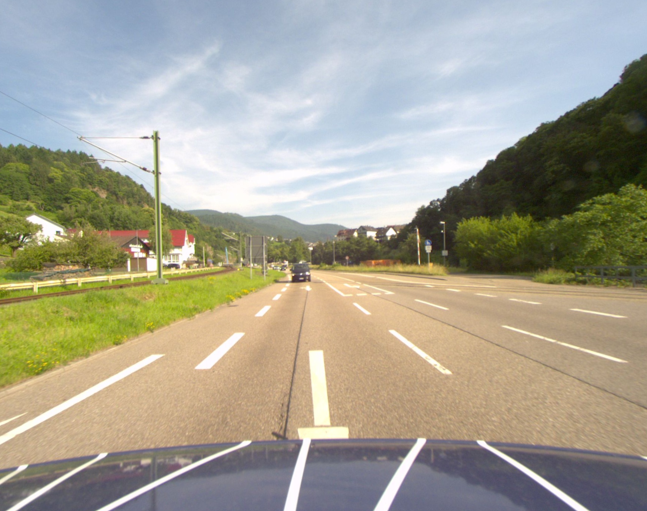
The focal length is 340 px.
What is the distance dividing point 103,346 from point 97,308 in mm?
3316

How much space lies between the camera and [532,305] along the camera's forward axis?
1196cm

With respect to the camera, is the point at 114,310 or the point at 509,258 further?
the point at 509,258

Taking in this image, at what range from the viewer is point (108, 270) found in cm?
4375

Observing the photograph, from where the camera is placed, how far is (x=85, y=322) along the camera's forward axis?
25.0 ft

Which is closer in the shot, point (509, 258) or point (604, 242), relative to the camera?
point (604, 242)

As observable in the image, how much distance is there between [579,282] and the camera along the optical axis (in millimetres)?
19035

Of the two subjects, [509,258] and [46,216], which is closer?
[509,258]

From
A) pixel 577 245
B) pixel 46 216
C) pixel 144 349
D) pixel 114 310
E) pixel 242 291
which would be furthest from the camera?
pixel 46 216

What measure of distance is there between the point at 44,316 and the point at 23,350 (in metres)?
1.99

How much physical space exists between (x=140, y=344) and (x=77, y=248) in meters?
38.4

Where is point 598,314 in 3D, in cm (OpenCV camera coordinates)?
(766, 167, 984)

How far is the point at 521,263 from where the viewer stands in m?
37.2

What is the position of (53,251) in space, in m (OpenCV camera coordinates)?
(-31.25, -0.42, 37.53)

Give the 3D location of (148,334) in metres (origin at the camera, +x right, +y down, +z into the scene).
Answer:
(-4.34, 1.95, 8.09)

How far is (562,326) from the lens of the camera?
8.22m

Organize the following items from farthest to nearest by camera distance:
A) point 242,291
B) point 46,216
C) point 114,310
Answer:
point 46,216, point 242,291, point 114,310

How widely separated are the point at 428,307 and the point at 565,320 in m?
4.16

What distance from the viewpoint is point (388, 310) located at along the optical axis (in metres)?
12.0

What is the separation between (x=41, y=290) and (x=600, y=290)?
2851cm

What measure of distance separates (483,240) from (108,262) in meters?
46.4

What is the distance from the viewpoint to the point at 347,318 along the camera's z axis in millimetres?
10586

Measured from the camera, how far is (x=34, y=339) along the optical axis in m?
6.22
